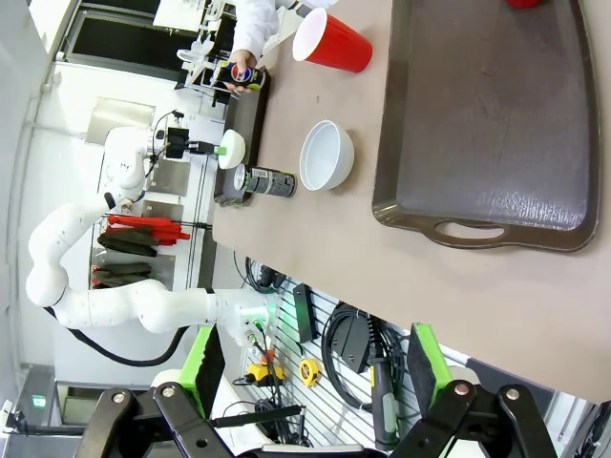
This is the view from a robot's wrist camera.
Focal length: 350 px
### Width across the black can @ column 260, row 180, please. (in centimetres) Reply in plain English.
From the image, the width of the black can @ column 260, row 180 is estimated at 4.6 cm.

